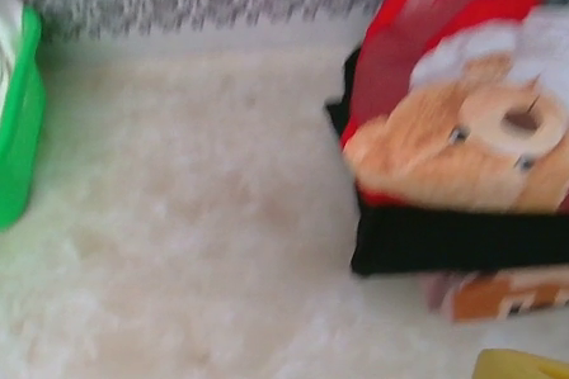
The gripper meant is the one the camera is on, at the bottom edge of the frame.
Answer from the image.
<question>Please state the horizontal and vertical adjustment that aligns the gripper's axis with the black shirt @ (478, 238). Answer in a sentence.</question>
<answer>The gripper should go 6.1 inches right and 3.4 inches down.</answer>
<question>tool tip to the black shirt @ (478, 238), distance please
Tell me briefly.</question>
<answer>10.2 inches, roughly.</answer>
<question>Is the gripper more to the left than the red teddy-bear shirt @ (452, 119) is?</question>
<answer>Yep.</answer>
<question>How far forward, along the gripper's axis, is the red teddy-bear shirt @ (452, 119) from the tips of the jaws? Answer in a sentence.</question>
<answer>I'd say 8.5 inches.</answer>
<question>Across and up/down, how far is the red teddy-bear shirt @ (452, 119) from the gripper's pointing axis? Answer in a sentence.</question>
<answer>Shift 5.4 inches right and 0.8 inches down.</answer>
